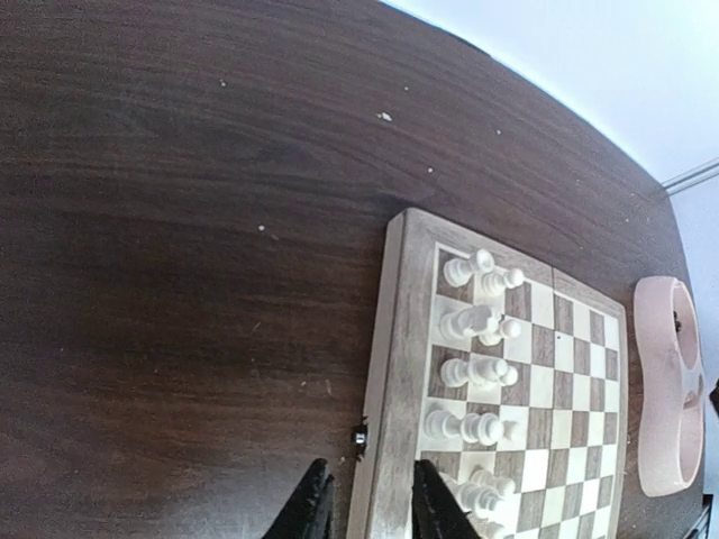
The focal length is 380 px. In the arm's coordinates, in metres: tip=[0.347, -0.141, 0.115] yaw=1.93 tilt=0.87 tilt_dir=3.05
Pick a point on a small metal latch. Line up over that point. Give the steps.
Small metal latch: pixel (361, 437)
Spot straight below the gripper: (280, 440)
Gap right in the picture: about 0.045 m
Gap up in the picture: about 0.002 m
Picture right, in the arm's axes = (cos(yaw), sin(yaw)) = (cos(1.93), sin(1.93)) = (-0.352, 0.936)
Picture up, in the arm's axes = (-sin(yaw), cos(yaw)) = (-0.936, -0.352)
Move = gap right * picture right + gap up * picture up = 0.045 * (-0.352, 0.936) + 0.002 * (-0.936, -0.352) = (-0.018, 0.041) m
Goal = tip + move = (0.347, -0.141) + (-0.018, 0.041) = (0.329, -0.100) m
Length of the move = sqrt((-0.018)^2 + 0.041^2) = 0.045 m
Lined up before moving (within 0.02 m)? 0.045 >= 0.02, so no
